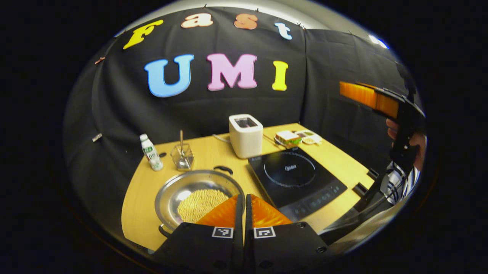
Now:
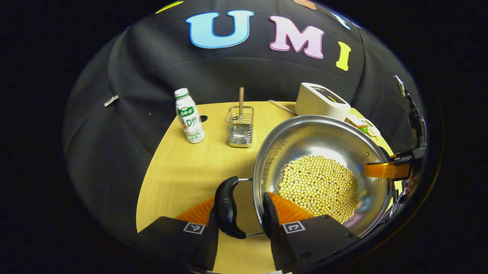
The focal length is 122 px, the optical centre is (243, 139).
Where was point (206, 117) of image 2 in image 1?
[165, 153]
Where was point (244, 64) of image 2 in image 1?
[190, 108]
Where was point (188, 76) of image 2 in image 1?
[151, 120]
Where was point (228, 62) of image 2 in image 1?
[178, 107]
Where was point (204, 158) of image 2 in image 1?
[162, 179]
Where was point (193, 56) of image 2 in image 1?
[154, 103]
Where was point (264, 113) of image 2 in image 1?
[206, 147]
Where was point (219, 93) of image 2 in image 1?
[175, 132]
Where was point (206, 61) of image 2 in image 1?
[163, 108]
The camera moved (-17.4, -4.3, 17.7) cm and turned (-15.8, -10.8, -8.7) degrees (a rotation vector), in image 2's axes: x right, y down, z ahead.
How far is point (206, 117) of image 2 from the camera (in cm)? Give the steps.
In image 1: (165, 153)
Lens distortion: too large to triangulate
Depth ≈ 51.6 cm
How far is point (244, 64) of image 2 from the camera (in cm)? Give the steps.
In image 1: (190, 108)
Lens distortion: too large to triangulate
Depth ≈ 53.1 cm
